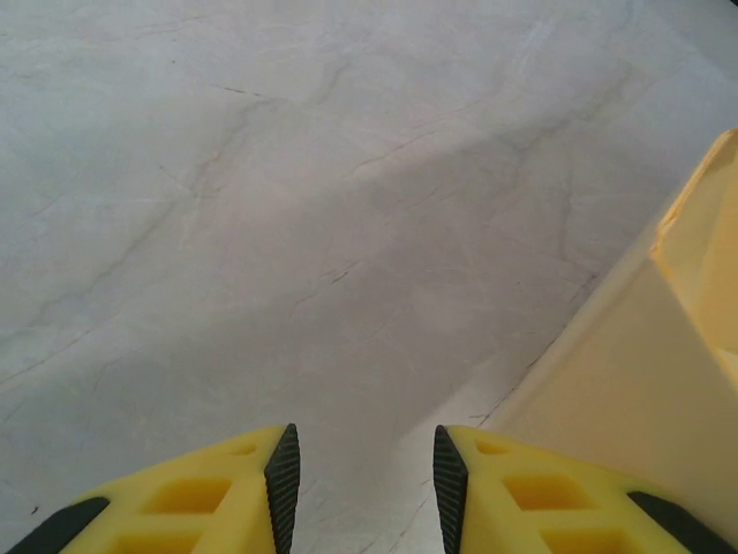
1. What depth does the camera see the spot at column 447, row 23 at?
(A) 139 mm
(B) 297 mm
(B) 297 mm
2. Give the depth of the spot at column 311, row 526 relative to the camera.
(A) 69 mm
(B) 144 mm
(B) 144 mm
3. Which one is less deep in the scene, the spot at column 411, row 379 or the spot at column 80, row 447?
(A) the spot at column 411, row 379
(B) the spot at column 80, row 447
(B) the spot at column 80, row 447
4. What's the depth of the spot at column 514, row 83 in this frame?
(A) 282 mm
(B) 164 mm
(A) 282 mm
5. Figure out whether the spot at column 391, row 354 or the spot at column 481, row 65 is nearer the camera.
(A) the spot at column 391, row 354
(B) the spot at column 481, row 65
(A) the spot at column 391, row 354
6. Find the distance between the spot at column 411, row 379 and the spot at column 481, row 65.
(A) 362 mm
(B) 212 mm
(B) 212 mm
